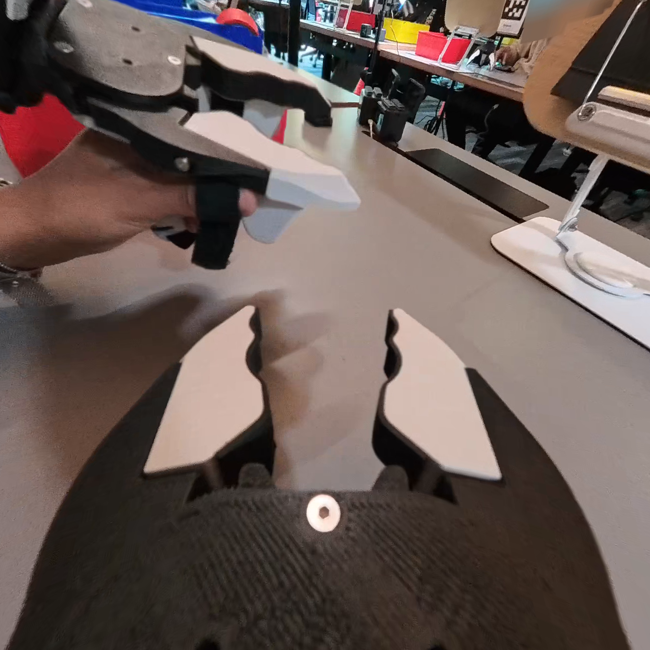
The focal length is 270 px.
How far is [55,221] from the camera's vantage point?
15.4cm

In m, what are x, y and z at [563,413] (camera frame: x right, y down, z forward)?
(0.180, 0.067, 0.206)

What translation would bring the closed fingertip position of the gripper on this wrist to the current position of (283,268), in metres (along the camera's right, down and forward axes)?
(-0.041, -0.049, 0.125)

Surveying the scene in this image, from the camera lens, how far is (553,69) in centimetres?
24.7

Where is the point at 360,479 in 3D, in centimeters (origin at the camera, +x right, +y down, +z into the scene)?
(2.1, 9.1, 16.0)

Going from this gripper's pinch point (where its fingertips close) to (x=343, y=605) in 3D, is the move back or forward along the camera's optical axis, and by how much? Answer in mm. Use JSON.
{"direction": "back", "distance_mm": 105}

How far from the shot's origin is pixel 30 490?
13.8cm

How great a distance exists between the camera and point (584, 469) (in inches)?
7.09

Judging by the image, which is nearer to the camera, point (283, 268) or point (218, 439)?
point (218, 439)

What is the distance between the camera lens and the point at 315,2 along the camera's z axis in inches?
139.70

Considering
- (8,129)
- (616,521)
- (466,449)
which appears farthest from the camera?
(8,129)

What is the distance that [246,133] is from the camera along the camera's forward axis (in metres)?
0.14

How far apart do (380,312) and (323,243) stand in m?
0.11

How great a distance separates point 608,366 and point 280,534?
0.32 meters

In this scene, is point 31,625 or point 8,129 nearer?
point 31,625

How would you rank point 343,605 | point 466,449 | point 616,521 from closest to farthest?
point 343,605 < point 466,449 < point 616,521

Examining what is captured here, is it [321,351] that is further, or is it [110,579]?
[321,351]

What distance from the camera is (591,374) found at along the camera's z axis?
0.764 feet

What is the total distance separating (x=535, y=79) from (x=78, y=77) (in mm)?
359

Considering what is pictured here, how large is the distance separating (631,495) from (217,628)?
25.8 cm

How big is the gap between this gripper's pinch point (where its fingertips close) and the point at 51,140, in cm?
31.4

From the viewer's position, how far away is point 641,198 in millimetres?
2509

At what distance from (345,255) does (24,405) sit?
0.27 meters

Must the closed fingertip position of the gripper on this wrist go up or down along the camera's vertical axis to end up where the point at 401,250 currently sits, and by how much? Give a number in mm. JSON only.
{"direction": "up", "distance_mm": 80}

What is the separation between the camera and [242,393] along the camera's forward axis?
0.263 ft

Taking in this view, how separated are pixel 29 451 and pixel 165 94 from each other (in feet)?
0.64

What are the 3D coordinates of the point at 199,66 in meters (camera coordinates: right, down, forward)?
(-0.067, -0.137, 0.145)
